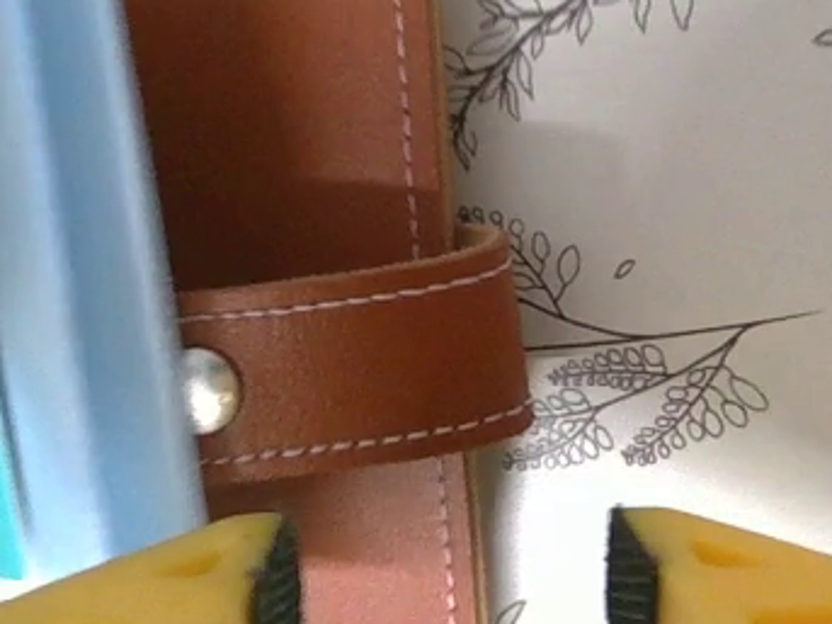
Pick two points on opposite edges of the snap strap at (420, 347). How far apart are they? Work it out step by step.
Physical span ≈ 3.1 cm
Endpoints: (242, 377), (519, 331)
Apparent span = √((519 − 242)² + (377 − 331)²) = 281 px
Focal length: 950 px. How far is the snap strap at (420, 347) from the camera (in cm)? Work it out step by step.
Depth = focal length × physical span / apparent span = 950 × 3.1 / 281 = 10.5 cm
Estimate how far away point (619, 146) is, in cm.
10.9
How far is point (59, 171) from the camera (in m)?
0.101
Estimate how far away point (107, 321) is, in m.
0.102
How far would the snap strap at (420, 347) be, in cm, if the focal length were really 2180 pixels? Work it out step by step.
Depth = focal length × physical span / apparent span = 2180 × 3.1 / 281 = 24.0 cm
